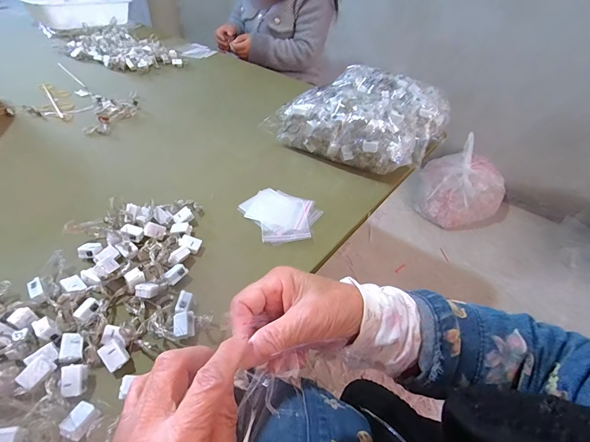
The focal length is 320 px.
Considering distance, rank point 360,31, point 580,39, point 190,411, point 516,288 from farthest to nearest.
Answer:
point 360,31
point 516,288
point 580,39
point 190,411

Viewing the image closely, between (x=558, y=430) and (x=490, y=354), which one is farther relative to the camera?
(x=490, y=354)

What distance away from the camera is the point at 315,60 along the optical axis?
1093 millimetres

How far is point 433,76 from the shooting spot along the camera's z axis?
4.004ft

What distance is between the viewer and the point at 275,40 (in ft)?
3.339

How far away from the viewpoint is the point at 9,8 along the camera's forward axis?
1.028 metres

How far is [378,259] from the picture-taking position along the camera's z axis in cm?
108.0

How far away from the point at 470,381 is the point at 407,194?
1058 millimetres

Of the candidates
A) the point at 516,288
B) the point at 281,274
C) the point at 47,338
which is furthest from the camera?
the point at 516,288

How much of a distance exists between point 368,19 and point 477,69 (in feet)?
1.340

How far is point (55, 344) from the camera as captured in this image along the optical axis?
300 millimetres

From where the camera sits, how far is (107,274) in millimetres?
354

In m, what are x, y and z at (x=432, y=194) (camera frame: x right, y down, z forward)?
(0.489, -0.093, 1.183)

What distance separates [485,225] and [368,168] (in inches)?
31.65

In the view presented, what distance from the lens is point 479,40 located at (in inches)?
40.16

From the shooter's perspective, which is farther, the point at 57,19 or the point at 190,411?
the point at 57,19

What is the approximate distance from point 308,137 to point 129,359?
1.436 ft

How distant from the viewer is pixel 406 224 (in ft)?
3.902

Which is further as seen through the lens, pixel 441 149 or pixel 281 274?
pixel 441 149

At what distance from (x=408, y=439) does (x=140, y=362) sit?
27.9 centimetres

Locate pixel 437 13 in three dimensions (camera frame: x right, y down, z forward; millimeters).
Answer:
(440, -643, 1034)

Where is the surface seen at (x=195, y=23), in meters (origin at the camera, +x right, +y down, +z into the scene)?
(-0.499, -0.986, 1.619)

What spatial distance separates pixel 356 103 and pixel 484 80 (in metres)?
0.825
